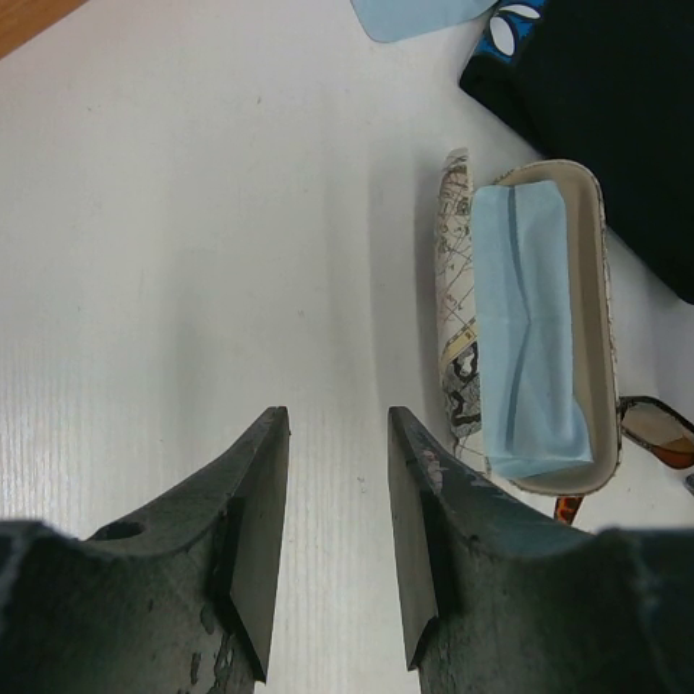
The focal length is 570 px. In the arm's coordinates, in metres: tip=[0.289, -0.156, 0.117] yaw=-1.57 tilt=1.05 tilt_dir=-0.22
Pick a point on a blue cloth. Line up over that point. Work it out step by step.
Blue cloth: pixel (535, 434)
Spot straight below the gripper: (252, 418)
Error right in the picture ≈ 0.122 m
Error up in the picture ≈ -0.008 m
Picture right, in the arm's axes = (cos(yaw), sin(yaw)) = (cos(-1.57), sin(-1.57)) = (0.001, -1.000)
Picture up, in the arm's axes = (-sin(yaw), cos(yaw)) = (1.000, 0.001)
Move = error right × picture right + error up × picture up = 0.122 × (0.001, -1.000) + (-0.008) × (1.000, 0.001) = (-0.008, -0.122) m
New position = tip + move = (0.289, -0.156) + (-0.008, -0.122) = (0.281, -0.278) m
Length of the move = √((-0.008)² + (-0.122)²) = 0.122 m
Lined up before the move (within 0.02 m)? 0.122 ≥ 0.02, so no
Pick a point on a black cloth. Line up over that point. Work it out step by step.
Black cloth: pixel (668, 94)
Spot straight below the gripper: (252, 418)
Error right in the picture ≈ 0.233 m
Error up in the picture ≈ 0.185 m
Picture right, in the arm's axes = (cos(yaw), sin(yaw)) = (cos(-1.57), sin(-1.57)) = (0.001, -1.000)
Picture up, in the arm's axes = (-sin(yaw), cos(yaw)) = (1.000, 0.001)
Move = error right × picture right + error up × picture up = 0.233 × (0.001, -1.000) + 0.185 × (1.000, 0.001) = (0.185, -0.233) m
New position = tip + move = (0.289, -0.156) + (0.185, -0.233) = (0.474, -0.389) m
Length of the move = √(0.185² + (-0.233)²) = 0.298 m
Lined up before the move (within 0.02 m)? 0.298 ≥ 0.02, so no
